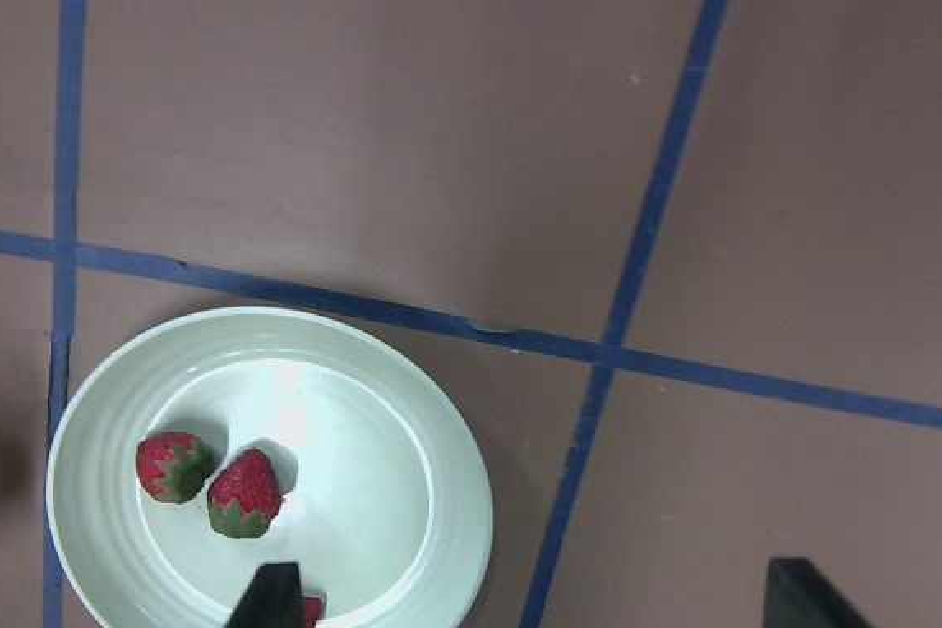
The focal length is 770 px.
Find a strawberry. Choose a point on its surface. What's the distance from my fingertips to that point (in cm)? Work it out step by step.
Where the fingertips would meet: pixel (532, 579), depth ≈ 15.9 cm
Strawberry: pixel (173, 461), depth ≈ 32.7 cm
Forward = object depth - fingertip depth = 32.7 - 15.9 = 16.8 cm
Right of the fingertips ≈ -14.0 cm
Down from the fingertips ≈ -0.9 cm
Distance = √(forward² + right² + down²) = √(16.8² + (-14.0)² + (-0.9)²) = 21.9 cm
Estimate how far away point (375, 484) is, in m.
0.36
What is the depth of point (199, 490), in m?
0.34
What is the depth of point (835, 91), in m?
0.30
